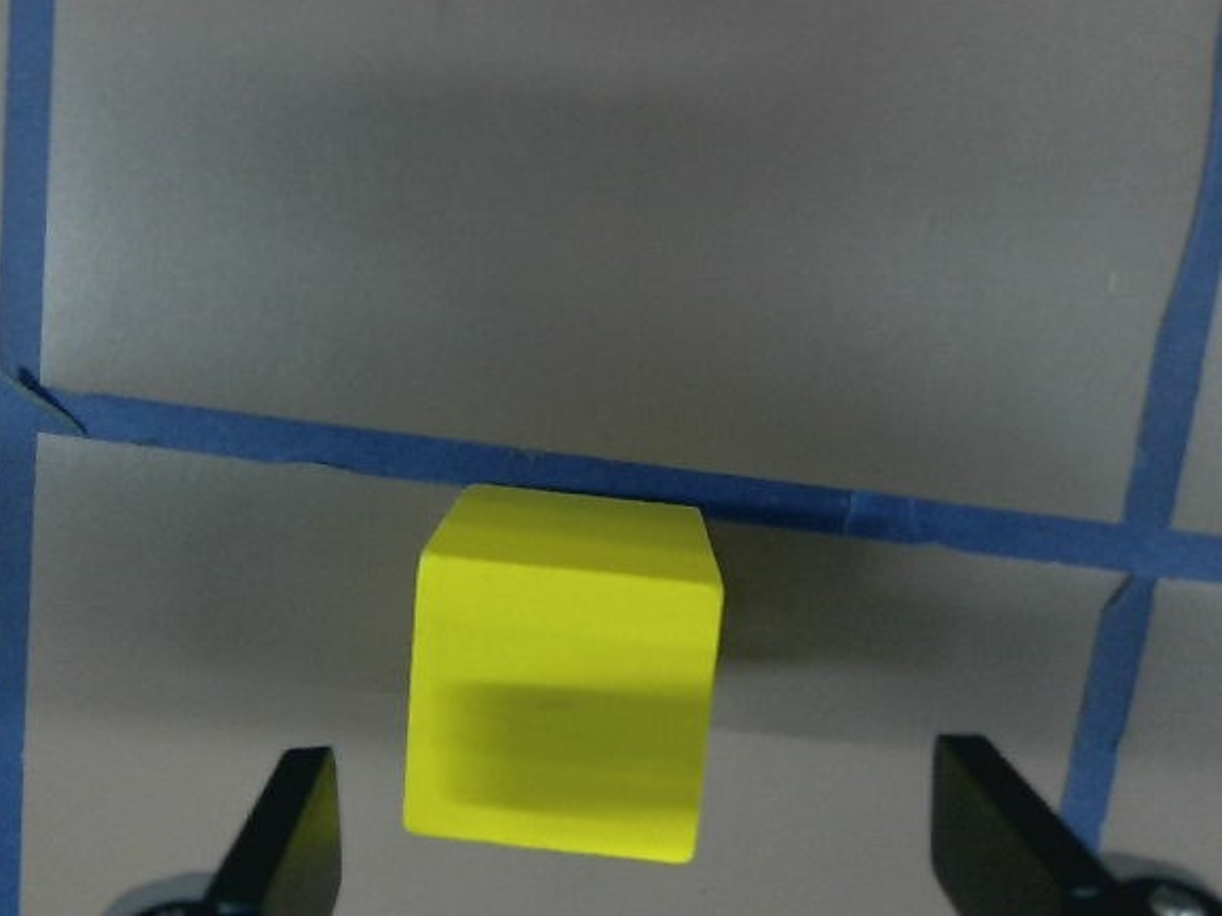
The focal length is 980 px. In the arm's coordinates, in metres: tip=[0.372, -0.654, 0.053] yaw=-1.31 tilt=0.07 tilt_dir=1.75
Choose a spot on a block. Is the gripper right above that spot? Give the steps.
Block: pixel (568, 608)
Spot straight below the gripper: (628, 762)
Error right in the picture ≈ -0.009 m
Error up in the picture ≈ 0.026 m
Picture right, in the arm's axes = (cos(yaw), sin(yaw)) = (cos(-1.31), sin(-1.31)) = (0.258, -0.966)
Picture up, in the arm's axes = (-sin(yaw), cos(yaw)) = (0.966, 0.258)
Move = error right · picture right + error up · picture up = -0.009 · (0.258, -0.966) + 0.026 · (0.966, 0.258) = (0.023, 0.015) m
Goal = tip + move = (0.372, -0.654) + (0.023, 0.015) = (0.395, -0.639) m
Length of the move = √(0.023² + 0.015²) = 0.027 m
Lined up (within 0.02 m)? 0.027 ≥ 0.02, so no
